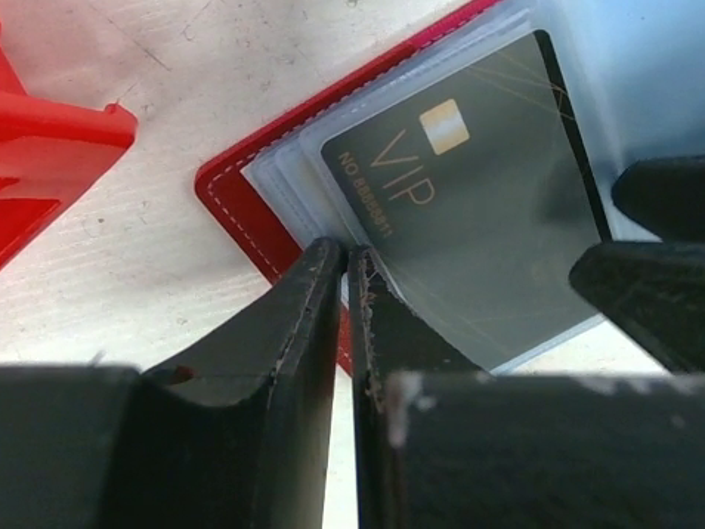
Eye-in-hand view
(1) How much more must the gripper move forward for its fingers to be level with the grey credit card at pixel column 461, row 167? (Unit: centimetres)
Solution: 1.6
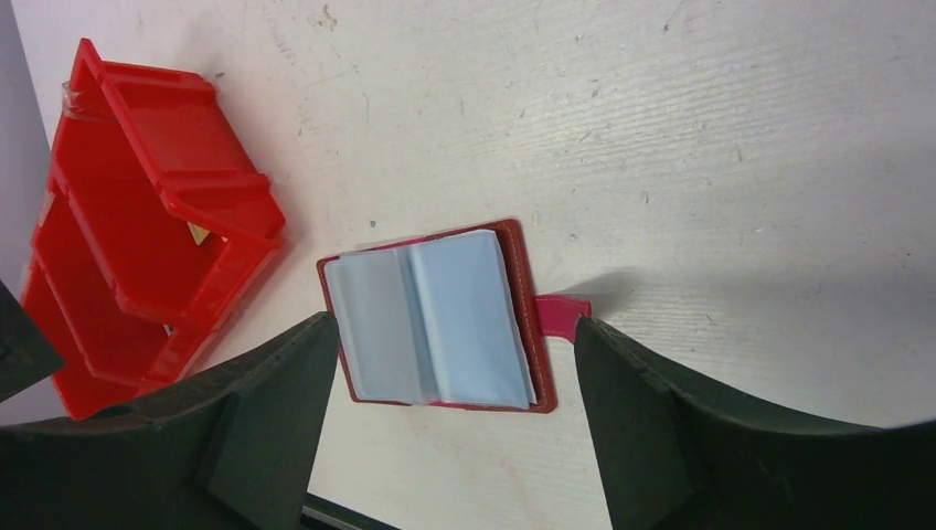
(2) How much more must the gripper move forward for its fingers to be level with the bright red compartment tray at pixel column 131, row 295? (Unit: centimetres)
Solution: 12.3
